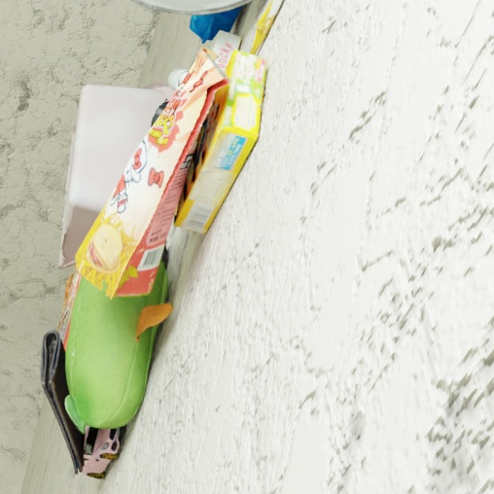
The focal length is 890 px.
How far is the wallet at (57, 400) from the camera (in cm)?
92.6
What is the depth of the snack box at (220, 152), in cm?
74.6
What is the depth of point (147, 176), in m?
0.709
